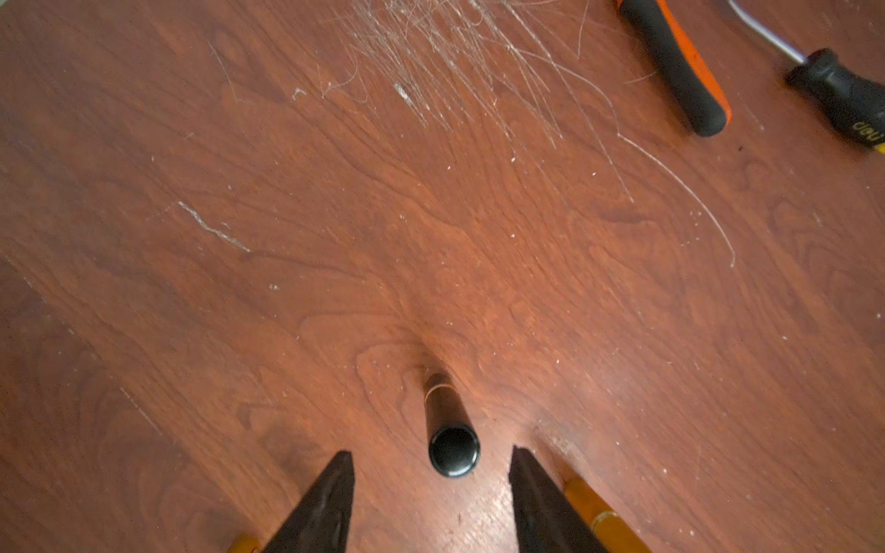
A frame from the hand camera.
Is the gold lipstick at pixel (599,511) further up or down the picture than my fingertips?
In the picture, the gold lipstick at pixel (599,511) appears further down.
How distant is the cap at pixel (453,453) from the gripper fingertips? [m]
Straight-line range from the fingertips to the cap at pixel (453,453): 0.029 metres.
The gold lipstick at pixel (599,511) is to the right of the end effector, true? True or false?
true
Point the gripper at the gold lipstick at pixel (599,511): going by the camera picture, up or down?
For the fingers to point right at the gold lipstick at pixel (599,511), the wrist-cam view says move down.
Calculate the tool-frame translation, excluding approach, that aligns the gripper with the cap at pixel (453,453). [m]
To line the gripper up with the cap at pixel (453,453) in its own frame, it should move 0.007 metres right and 0.022 metres down.
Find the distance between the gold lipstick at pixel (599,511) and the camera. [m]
The z-distance from the camera to the gold lipstick at pixel (599,511) is 0.172 metres.
